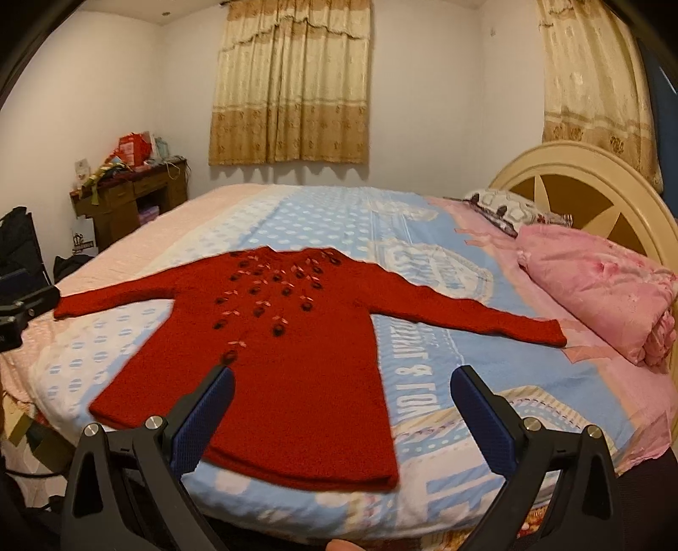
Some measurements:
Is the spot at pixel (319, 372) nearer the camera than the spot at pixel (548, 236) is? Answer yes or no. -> yes
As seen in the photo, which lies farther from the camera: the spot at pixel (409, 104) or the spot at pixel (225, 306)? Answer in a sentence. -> Comparing the spot at pixel (225, 306) and the spot at pixel (409, 104), the more distant object is the spot at pixel (409, 104).
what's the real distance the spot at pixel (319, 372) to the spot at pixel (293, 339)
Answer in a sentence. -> A straight line from the spot at pixel (319, 372) to the spot at pixel (293, 339) would be 3.0 inches long.
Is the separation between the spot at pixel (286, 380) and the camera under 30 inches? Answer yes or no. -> yes
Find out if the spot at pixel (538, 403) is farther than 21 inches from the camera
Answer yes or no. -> no
